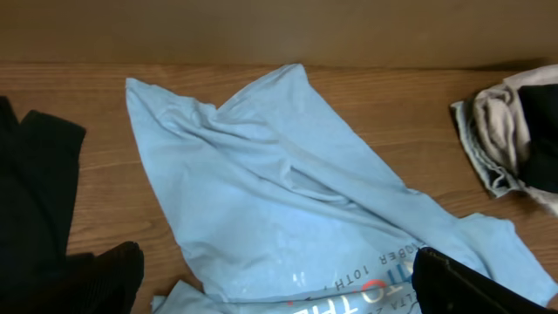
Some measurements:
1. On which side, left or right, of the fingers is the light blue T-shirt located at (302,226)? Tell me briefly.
Right, as far as I can tell.
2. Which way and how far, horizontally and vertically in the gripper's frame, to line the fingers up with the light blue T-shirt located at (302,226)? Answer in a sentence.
Move the gripper 36 millimetres to the right and 227 millimetres down.
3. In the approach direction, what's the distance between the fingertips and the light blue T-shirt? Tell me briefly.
290 millimetres.
